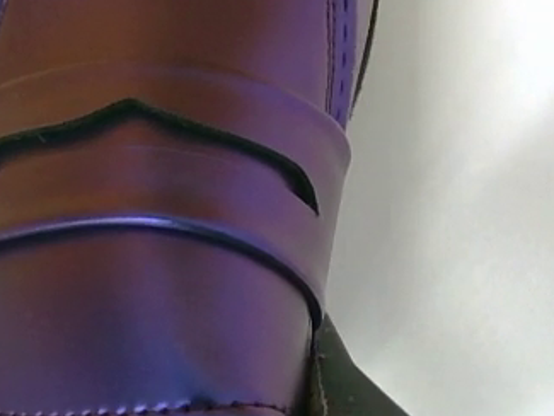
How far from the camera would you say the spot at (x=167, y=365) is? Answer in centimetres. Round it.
Estimated at 8 centimetres.
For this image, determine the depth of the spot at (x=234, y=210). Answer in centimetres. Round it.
About 10 centimetres.
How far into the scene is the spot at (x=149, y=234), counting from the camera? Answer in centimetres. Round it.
The depth is 9 centimetres.
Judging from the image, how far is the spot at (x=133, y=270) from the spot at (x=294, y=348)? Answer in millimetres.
~27 millimetres
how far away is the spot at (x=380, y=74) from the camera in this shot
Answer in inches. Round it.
About 8 inches.
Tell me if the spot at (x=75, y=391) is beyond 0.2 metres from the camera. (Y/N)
N
